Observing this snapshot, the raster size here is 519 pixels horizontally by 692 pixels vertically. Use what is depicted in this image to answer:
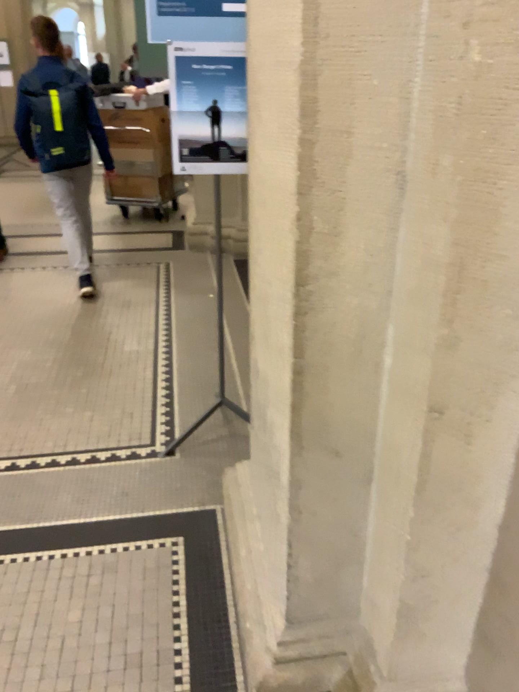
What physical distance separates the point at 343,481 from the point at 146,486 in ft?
4.06

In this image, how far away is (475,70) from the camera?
724mm

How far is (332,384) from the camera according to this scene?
1.09m

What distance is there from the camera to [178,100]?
199 cm

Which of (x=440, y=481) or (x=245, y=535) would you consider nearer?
(x=440, y=481)

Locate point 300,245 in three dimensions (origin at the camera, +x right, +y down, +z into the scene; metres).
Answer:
(0.07, -0.17, 0.99)

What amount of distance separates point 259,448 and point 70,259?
296 centimetres

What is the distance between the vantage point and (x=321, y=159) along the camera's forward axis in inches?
35.9

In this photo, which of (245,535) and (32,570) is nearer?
(245,535)

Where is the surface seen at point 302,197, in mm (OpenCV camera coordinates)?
(69, -240, 948)

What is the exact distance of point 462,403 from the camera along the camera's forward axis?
93 cm

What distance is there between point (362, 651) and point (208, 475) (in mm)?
1081

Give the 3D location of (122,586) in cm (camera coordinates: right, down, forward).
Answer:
(-43, 75, 179)

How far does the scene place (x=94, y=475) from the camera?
2.29m

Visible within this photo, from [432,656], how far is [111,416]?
1832mm

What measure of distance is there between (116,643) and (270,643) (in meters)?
0.51

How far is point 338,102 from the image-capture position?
0.88 metres

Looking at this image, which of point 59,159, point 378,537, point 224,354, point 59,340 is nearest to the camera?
point 378,537

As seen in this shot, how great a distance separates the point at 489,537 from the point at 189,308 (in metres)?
2.97

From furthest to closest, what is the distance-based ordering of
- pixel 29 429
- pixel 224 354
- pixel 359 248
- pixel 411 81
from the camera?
pixel 29 429 > pixel 224 354 > pixel 359 248 > pixel 411 81

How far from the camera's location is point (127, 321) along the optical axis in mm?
3646

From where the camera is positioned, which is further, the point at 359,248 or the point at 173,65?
the point at 173,65

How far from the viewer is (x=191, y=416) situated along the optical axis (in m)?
2.65
